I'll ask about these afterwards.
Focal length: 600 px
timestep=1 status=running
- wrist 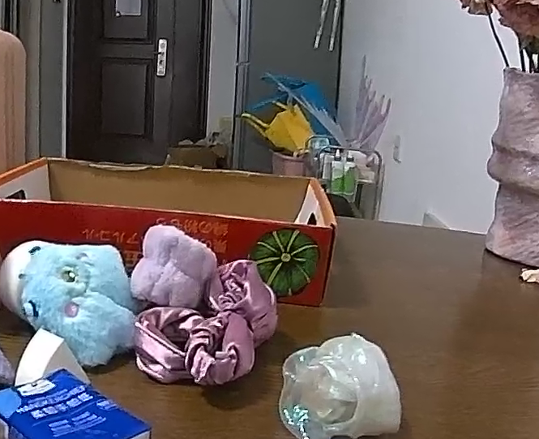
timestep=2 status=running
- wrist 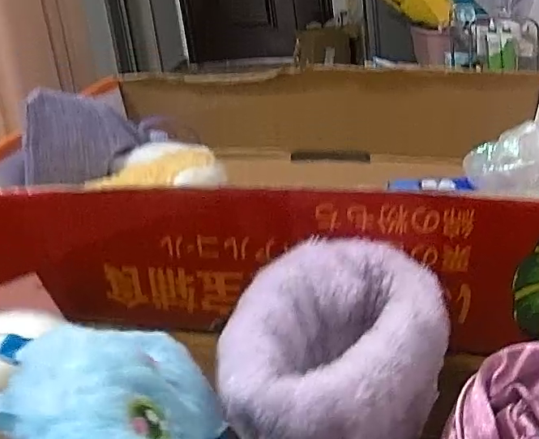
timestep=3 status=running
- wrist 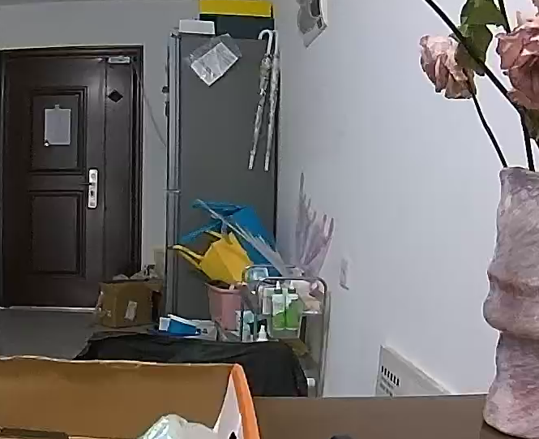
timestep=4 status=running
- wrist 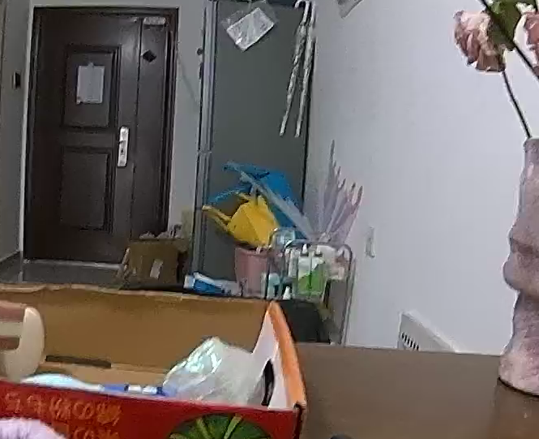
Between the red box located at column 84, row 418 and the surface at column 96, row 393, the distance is 1.5 centimeters.
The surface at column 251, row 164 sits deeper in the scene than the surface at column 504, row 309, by 200.8 centimeters.
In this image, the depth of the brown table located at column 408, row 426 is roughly 43.9 centimeters.
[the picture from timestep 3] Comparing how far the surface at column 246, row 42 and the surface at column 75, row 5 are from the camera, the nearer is the surface at column 246, row 42.
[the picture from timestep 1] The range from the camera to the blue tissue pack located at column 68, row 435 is 24.7 centimeters.
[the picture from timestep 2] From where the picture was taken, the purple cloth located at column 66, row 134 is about 30.6 centimeters away.
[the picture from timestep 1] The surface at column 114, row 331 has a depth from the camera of 36.7 centimeters.
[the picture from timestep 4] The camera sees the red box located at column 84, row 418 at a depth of 26.7 centimeters.
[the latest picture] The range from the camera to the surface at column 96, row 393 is 26.6 centimeters.
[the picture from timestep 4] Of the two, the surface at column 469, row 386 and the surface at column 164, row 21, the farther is the surface at column 164, row 21.
